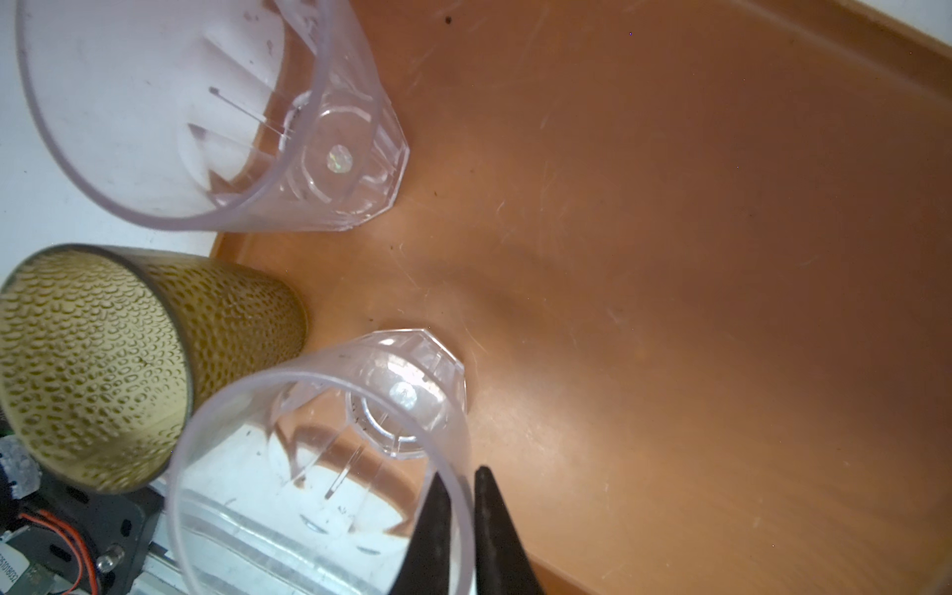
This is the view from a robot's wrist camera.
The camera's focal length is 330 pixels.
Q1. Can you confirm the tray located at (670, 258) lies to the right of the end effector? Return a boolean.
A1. True

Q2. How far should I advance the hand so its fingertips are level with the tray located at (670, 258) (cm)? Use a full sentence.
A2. Measured along the approach axis, the fingertips are short of the tray located at (670, 258) by 8.0 cm.

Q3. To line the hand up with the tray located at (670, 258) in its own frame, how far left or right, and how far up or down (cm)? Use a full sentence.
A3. Aligning the claw with the tray located at (670, 258) in the tool frame takes 9.9 cm to the right and 3.4 cm up.

